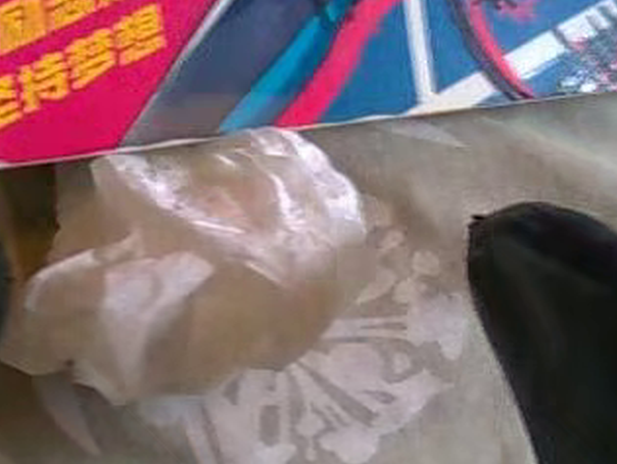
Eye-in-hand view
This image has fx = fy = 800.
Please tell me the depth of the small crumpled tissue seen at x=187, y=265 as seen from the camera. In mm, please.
104 mm.
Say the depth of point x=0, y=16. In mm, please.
94 mm.
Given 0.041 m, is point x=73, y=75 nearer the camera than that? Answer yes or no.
No.
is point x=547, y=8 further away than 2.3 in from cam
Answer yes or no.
Yes.
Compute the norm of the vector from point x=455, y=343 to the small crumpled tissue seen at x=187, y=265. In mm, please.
46 mm.
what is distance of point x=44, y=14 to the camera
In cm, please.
9.5 cm.
